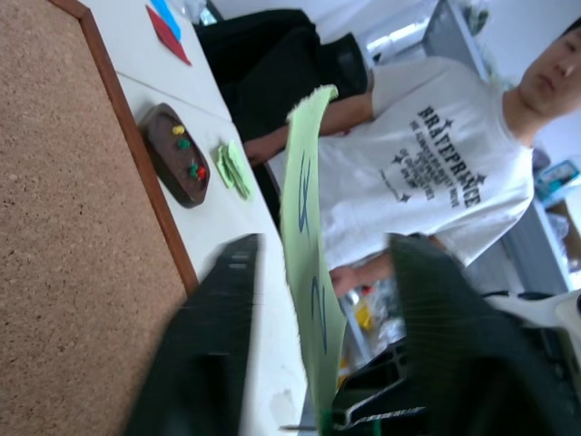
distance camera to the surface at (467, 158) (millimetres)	888
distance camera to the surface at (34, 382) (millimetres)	137
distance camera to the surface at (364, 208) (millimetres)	884
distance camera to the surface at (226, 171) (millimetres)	492
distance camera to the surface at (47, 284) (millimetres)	157
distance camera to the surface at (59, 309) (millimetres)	158
